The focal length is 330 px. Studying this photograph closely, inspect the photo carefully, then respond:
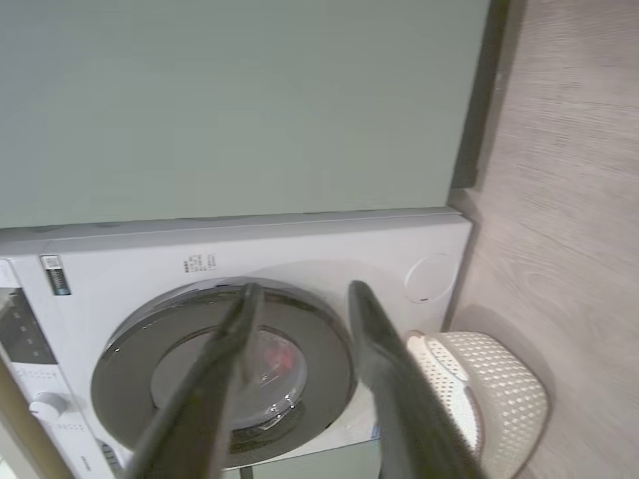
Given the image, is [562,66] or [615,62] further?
[562,66]

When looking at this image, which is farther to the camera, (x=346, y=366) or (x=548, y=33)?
(x=346, y=366)

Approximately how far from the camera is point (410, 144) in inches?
21.93

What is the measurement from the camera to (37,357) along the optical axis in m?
0.514

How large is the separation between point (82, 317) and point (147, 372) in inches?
5.78

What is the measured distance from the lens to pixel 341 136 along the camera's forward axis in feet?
1.708

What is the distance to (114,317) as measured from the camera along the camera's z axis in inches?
20.22

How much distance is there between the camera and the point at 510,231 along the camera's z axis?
59.5 centimetres

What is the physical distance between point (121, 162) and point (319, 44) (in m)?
0.318

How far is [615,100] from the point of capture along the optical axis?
1.396 feet

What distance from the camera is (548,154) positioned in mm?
523

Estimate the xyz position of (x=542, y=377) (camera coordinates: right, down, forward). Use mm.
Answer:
(372, 230, 532)

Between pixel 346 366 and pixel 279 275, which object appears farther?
pixel 346 366

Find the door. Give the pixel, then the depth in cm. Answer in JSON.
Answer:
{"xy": [130, 373], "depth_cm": 53.1}

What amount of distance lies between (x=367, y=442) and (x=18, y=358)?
82.7 centimetres

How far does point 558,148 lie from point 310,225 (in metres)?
0.393

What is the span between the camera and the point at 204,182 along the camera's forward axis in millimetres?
490

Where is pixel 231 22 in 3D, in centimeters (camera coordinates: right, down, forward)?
(-11.1, -27.6, 42.8)
